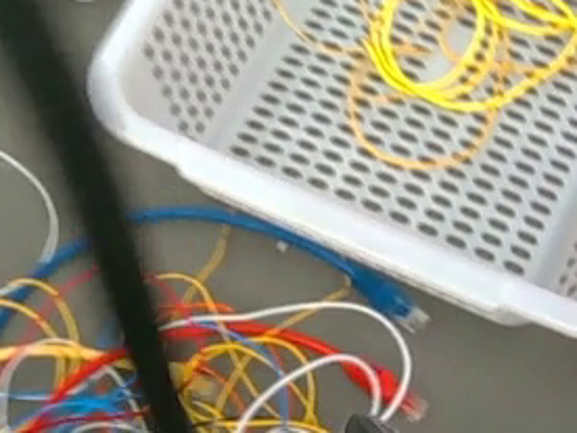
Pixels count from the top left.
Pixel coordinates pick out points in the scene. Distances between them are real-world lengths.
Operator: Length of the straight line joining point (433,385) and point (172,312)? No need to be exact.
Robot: 5 inches
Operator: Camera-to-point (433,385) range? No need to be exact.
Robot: 16 inches
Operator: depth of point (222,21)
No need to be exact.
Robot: 18 inches
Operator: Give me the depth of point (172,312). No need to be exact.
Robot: 17 inches
